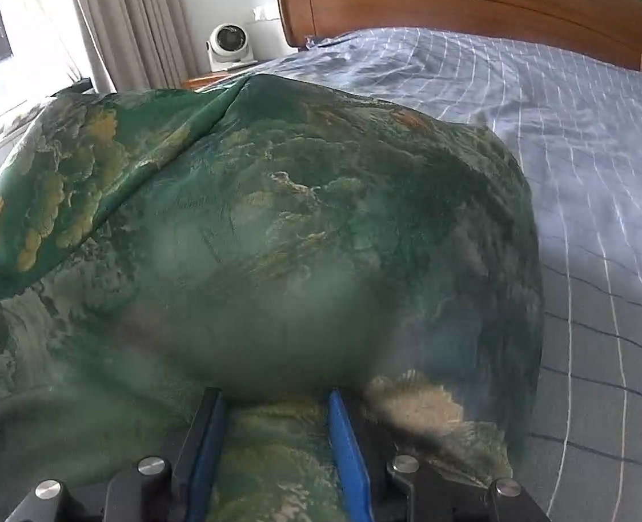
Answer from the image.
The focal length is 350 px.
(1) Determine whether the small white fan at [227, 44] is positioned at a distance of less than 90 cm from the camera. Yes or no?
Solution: No.
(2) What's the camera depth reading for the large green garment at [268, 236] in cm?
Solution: 11.9 cm.
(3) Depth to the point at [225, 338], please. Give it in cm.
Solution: 10.6 cm.
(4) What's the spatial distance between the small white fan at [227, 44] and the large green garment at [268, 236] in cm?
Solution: 195.2 cm.
